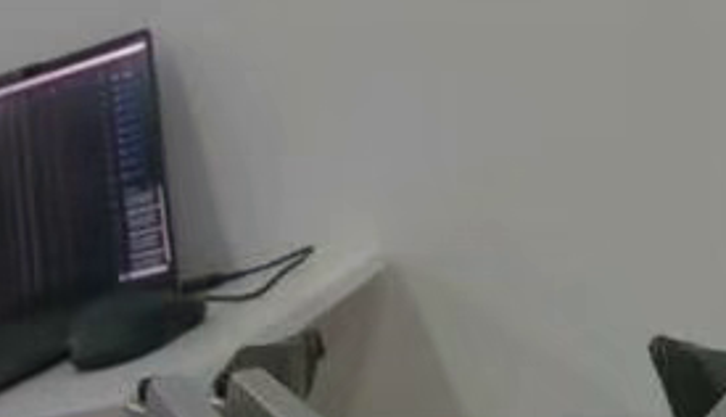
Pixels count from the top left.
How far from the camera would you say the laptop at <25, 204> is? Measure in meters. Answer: Approx. 0.889 m
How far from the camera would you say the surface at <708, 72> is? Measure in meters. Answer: Approx. 0.651 m
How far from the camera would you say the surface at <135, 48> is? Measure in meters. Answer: Approx. 0.824 m
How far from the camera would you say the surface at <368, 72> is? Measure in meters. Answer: Approx. 0.766 m
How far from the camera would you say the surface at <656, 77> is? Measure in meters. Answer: Approx. 0.668 m
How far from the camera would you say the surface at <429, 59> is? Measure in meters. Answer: Approx. 0.741 m
